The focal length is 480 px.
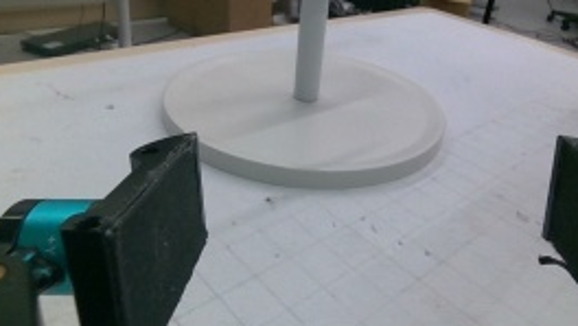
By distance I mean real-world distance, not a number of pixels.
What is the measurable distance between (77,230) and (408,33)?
1.842 ft

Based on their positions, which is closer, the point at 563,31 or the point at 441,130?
the point at 441,130

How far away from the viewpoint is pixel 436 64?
1.588 feet

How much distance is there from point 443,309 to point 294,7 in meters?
2.446

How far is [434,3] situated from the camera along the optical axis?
2.571 m

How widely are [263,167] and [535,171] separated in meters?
0.185

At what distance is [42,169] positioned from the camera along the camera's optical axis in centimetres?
27.8

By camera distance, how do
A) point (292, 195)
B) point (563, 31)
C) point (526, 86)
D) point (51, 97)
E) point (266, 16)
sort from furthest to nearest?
1. point (563, 31)
2. point (266, 16)
3. point (526, 86)
4. point (51, 97)
5. point (292, 195)

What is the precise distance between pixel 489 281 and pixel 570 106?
27.7 centimetres

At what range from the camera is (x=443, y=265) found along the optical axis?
229 mm

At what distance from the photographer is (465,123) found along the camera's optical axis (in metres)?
0.366

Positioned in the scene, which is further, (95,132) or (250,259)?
(95,132)

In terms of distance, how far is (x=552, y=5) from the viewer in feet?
12.323

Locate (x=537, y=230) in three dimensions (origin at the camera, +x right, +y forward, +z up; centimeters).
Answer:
(13.9, 25.6, -3.8)

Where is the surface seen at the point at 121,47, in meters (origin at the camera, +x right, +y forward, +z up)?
(-0.669, 1.952, 0.469)

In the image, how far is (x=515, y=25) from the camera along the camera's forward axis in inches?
124.49

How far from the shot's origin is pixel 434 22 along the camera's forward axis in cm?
63.4

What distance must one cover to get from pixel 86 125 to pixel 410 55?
331 millimetres

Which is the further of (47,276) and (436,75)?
(436,75)

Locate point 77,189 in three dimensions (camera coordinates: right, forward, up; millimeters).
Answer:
(-112, 264, -14)

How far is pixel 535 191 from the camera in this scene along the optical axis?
0.291 meters

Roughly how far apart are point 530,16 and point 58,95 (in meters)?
3.811

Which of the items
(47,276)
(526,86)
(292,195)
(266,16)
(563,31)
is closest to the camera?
(47,276)
